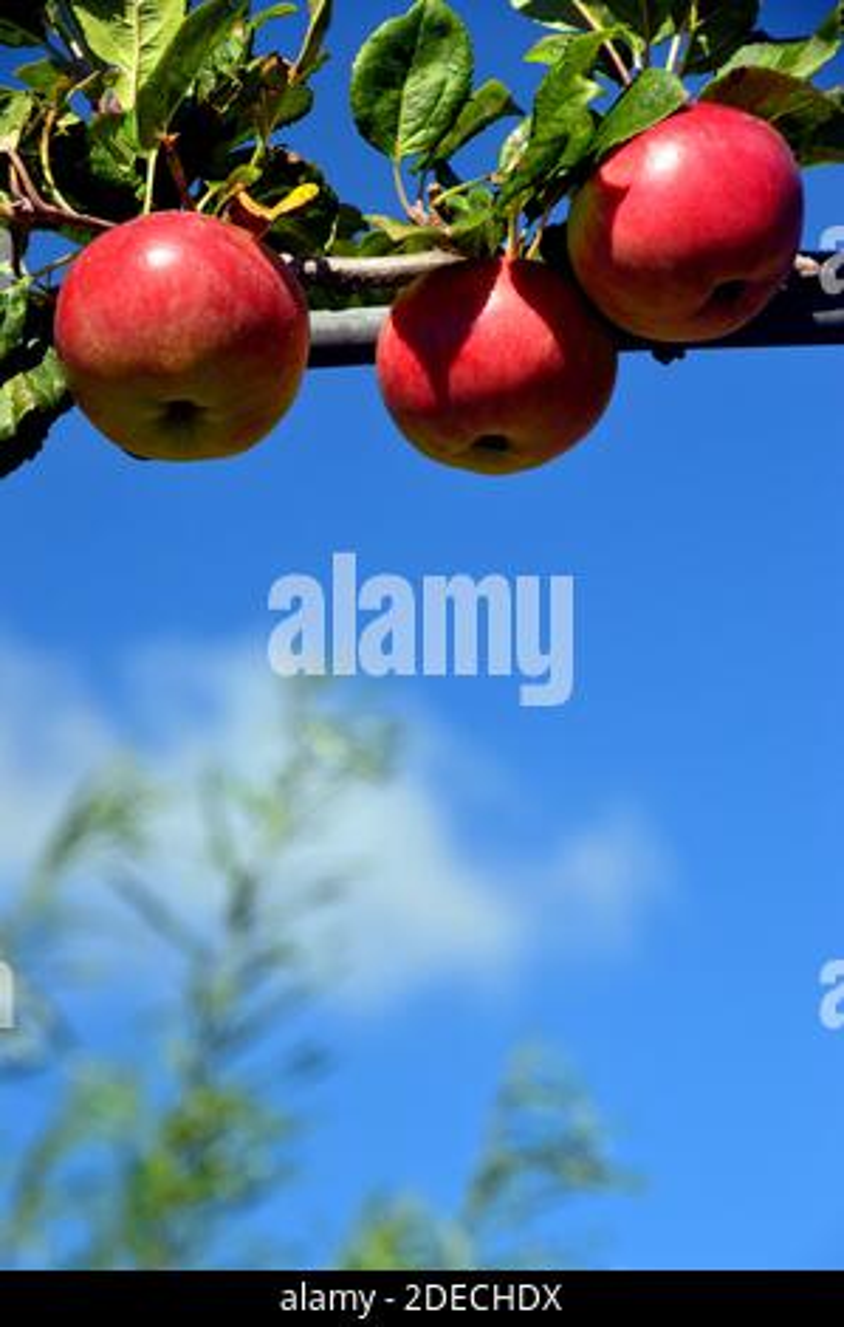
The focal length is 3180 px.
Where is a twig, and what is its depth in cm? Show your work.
Position in the image: (368, 269)
Opposite edges: (294, 275), (461, 261)
Apparent size = √((461 − 294)² + (275 − 261)²) = 168 px
Actual size ≈ 5.0 cm
Depth = focal length × actual size / apparent size = 3180 × 5.0 / 168 = 94.6 cm
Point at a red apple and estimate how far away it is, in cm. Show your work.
Position in the image: (182, 337)
Opposite edges: (77, 258), (283, 413)
Apparent size = √((283 − 77)² + (413 − 258)²) = 258 px
Actual size ≈ 7.5 cm
Depth = focal length × actual size / apparent size = 3180 × 7.5 / 258 = 92.4 cm
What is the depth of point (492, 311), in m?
0.939
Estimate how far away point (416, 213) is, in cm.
94.7
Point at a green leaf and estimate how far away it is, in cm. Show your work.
Position in the image: (557, 119)
Opposite edges: (506, 204), (597, 35)
Apparent size = √((597 − 506)² + (204 − 35)²) = 192 px
Actual size ≈ 5.4 cm
Depth = focal length × actual size / apparent size = 3180 × 5.4 / 192 = 89.4 cm
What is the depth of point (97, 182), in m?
0.951
